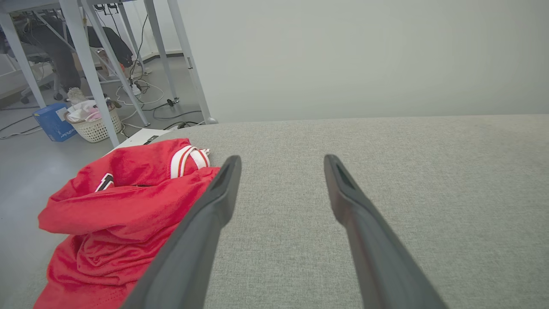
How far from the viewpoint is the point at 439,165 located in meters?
0.300

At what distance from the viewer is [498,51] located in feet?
1.661

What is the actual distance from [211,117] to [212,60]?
0.204m

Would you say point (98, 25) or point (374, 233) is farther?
point (98, 25)

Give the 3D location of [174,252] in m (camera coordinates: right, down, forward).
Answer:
(-0.029, 0.031, 0.060)

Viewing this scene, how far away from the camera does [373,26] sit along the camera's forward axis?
51.7cm

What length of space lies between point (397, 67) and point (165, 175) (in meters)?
0.619

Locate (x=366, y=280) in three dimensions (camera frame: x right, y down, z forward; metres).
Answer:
(0.027, 0.039, 0.060)

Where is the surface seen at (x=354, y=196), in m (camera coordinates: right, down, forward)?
(0.030, 0.018, 0.079)

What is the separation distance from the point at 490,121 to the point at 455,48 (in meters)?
0.234

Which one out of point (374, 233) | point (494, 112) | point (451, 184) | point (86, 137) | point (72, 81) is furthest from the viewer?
point (72, 81)

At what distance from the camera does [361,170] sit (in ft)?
0.998

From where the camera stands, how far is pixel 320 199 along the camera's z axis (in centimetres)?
27.0

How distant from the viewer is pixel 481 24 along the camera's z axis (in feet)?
1.568

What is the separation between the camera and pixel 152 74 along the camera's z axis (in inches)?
88.29

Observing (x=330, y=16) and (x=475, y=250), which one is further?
(x=330, y=16)

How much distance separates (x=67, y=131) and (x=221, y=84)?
1.248 m

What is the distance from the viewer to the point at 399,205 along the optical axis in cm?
25.1

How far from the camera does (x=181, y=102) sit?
5.159 feet

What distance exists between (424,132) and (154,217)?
0.442 m

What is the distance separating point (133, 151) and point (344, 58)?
54.6cm

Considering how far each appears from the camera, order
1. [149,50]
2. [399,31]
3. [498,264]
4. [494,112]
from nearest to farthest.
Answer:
[498,264]
[399,31]
[494,112]
[149,50]

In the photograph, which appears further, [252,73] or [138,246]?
[252,73]
